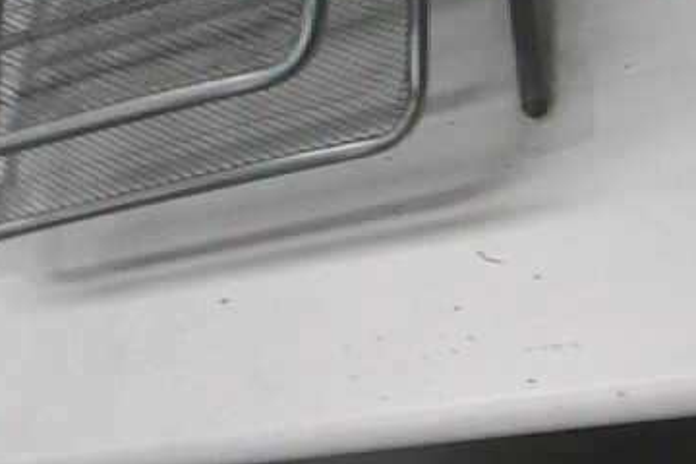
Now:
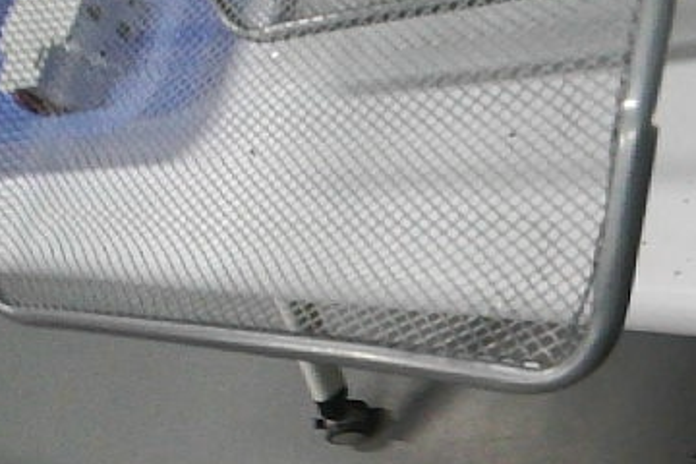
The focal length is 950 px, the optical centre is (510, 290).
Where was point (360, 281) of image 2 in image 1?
[98, 454]
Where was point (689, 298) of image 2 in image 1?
[391, 417]
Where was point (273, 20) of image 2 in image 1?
out of view
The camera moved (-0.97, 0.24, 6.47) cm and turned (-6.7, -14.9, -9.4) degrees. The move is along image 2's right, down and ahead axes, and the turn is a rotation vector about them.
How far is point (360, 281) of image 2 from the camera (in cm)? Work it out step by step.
Match in image 1: (98, 454)
Lens distortion: small
With the camera's turn undone = (98, 454) rotated by (6.7, 14.9, 9.4) degrees = (359, 289)
Disparity in y = 289 - 281 = 8 px, too small to triangulate
Depth: about 36.4 cm
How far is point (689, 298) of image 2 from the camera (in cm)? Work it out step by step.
Match in image 1: (391, 417)
Lens distortion: small
With the camera's turn undone = (391, 417) rotated by (6.7, 14.9, 9.4) degrees = (629, 304)
Disparity in x = 629 - 689 = -60 px
Pixels from centre = 629 - 510 = 119 px
Depth = (focal length * move right - pixels from centre * move ahead) / disparity = (950 * (-0.97) - 119 * 6.47) / (-60) = (-921.5 - 769.93) / (-60) = -1691.43 / (-60) = 28.2 cm
